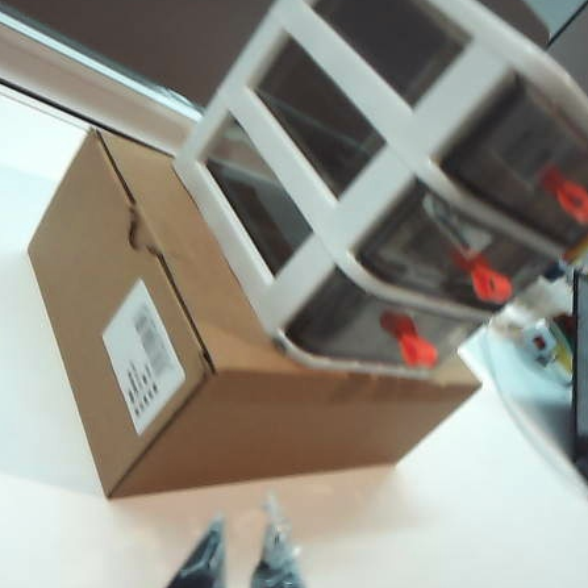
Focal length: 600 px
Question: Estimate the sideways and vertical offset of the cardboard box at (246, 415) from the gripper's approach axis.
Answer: 0.7 in left / 3.8 in down.

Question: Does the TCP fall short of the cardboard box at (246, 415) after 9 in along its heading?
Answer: Nope.

